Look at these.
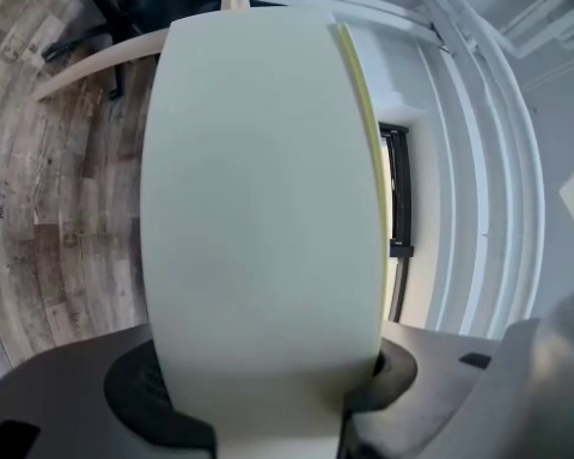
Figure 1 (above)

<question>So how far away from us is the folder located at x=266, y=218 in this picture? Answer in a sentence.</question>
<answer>From the viewpoint of this photo, the folder located at x=266, y=218 is 6 cm away.</answer>
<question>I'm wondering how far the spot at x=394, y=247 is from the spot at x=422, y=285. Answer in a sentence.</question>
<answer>Measured point to point, the spot at x=422, y=285 and the spot at x=394, y=247 are 31 cm apart.</answer>
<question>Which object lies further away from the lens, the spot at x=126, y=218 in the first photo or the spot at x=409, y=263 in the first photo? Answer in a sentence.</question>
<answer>For the spot at x=126, y=218 in the first photo versus the spot at x=409, y=263 in the first photo, the deeper object is the spot at x=409, y=263 in the first photo.</answer>
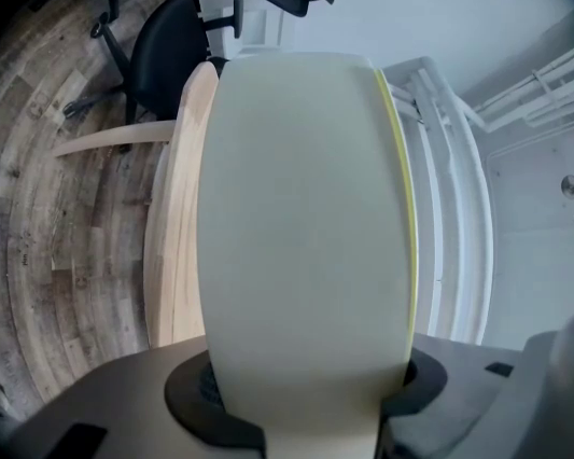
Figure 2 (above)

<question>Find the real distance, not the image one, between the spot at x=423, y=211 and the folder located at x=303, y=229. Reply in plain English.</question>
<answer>Straight-line distance, the spot at x=423, y=211 to the folder located at x=303, y=229: 141 cm.</answer>
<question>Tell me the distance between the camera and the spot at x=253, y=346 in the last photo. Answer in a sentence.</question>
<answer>Looking through the camera, the spot at x=253, y=346 in the last photo is about 6 cm away.</answer>
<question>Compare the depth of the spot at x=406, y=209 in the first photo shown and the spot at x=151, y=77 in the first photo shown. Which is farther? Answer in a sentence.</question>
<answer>Between the spot at x=406, y=209 in the first photo shown and the spot at x=151, y=77 in the first photo shown, the one lying at greater depth is the spot at x=406, y=209 in the first photo shown.</answer>
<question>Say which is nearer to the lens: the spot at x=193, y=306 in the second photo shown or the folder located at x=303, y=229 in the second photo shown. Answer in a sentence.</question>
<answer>Checking the spot at x=193, y=306 in the second photo shown against the folder located at x=303, y=229 in the second photo shown, the one with less depth is the folder located at x=303, y=229 in the second photo shown.</answer>
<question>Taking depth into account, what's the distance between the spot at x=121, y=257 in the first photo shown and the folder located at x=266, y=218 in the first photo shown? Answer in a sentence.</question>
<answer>The straight-line distance between the spot at x=121, y=257 in the first photo shown and the folder located at x=266, y=218 in the first photo shown is 113 cm.</answer>
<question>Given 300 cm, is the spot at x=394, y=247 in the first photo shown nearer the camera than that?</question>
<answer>Yes</answer>
